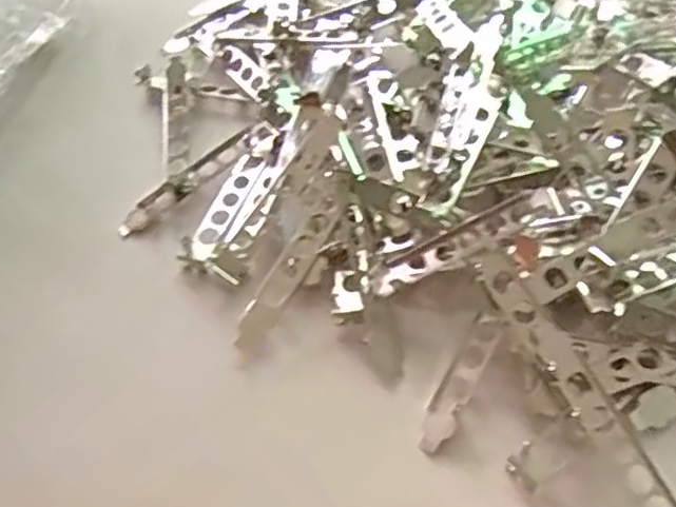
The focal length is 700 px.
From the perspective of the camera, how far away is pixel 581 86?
0.435m

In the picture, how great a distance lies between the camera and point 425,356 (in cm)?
39.1

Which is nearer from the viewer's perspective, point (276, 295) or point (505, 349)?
point (505, 349)

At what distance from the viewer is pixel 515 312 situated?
373 millimetres

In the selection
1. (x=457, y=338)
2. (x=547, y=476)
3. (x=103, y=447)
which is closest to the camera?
(x=547, y=476)

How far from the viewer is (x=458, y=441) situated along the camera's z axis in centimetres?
36.4

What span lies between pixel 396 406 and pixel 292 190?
0.146 metres

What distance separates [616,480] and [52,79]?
47.5cm

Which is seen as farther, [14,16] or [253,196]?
[14,16]

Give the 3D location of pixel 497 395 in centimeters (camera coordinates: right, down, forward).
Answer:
(8.4, 7.5, 36.7)

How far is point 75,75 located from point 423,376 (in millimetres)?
357

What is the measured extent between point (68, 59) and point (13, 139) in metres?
0.077

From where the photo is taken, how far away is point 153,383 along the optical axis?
0.448 metres

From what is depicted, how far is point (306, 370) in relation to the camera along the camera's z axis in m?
0.398

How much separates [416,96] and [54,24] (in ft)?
0.987

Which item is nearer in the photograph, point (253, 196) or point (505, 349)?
point (505, 349)

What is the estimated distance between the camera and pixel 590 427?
1.117 ft

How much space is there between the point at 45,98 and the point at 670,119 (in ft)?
1.449

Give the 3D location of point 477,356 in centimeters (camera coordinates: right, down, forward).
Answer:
(7.5, 5.6, 37.7)

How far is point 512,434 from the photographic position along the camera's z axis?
36.1 cm

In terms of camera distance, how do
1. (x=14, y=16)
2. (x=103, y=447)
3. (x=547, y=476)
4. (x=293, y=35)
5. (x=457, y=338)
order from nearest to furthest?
(x=547, y=476), (x=457, y=338), (x=103, y=447), (x=293, y=35), (x=14, y=16)

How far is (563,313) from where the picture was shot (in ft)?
1.260

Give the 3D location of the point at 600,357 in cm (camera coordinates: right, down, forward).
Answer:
(13.8, 5.5, 36.4)
